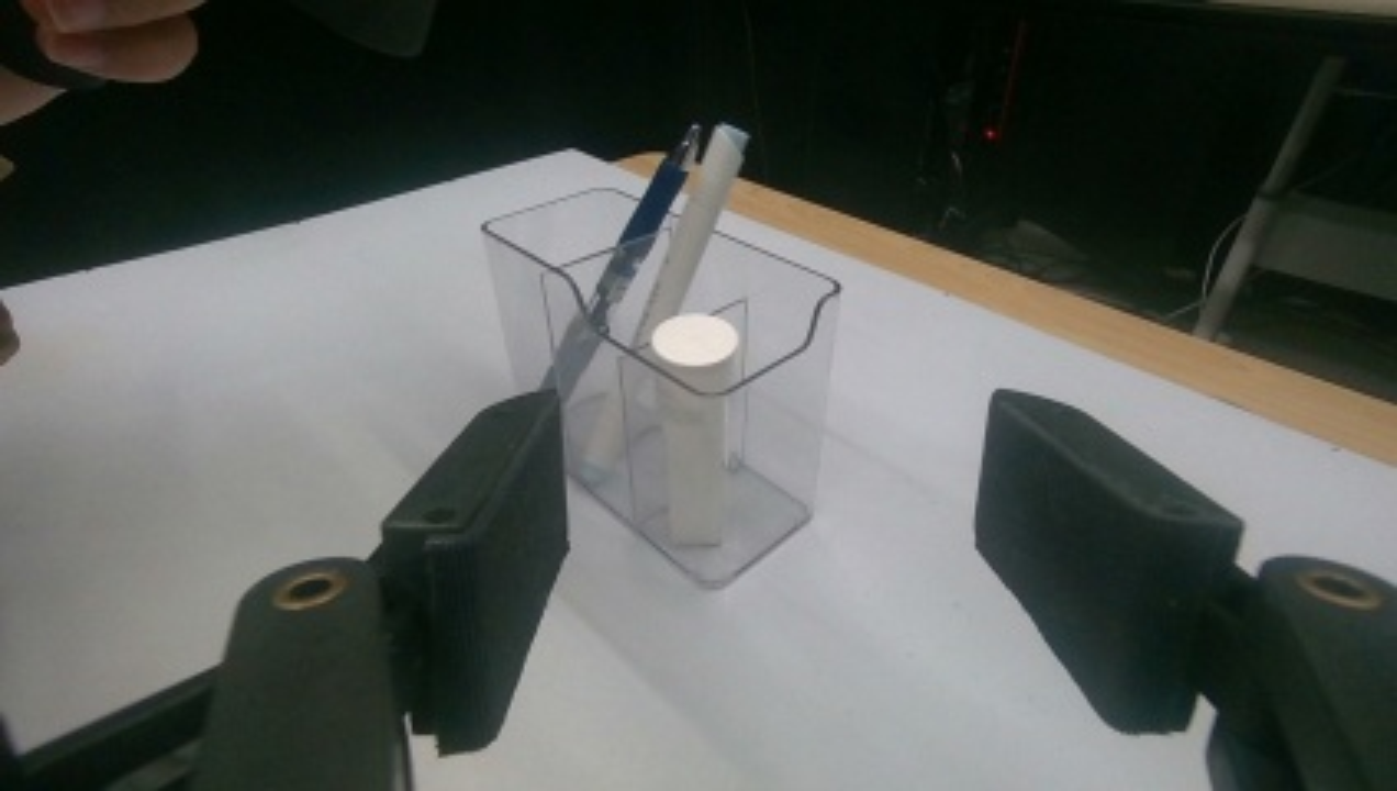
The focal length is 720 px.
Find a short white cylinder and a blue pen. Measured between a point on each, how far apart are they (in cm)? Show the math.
Short white cylinder: pixel (696, 341), depth ≈ 22.6 cm
Blue pen: pixel (578, 344), depth ≈ 24.6 cm
Offset in the image plane ≈ 4.1 cm
Depth offset = 24.6 - 22.6 = 2.0 cm
Total distance = √(offset in the image plane² + depth offset²) = √(4.1² + 2.0²) = 4.6 cm
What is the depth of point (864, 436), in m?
0.328
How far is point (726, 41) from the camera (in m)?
1.506
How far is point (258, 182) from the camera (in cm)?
77.5
